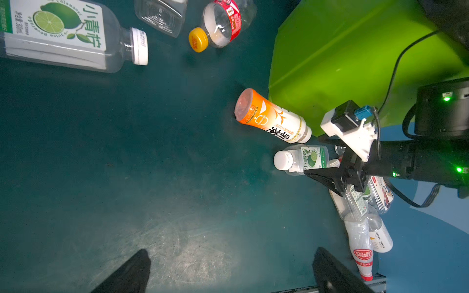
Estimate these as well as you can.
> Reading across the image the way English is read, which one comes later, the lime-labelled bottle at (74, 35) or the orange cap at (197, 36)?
the orange cap
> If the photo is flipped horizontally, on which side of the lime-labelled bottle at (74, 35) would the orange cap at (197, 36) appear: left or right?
left
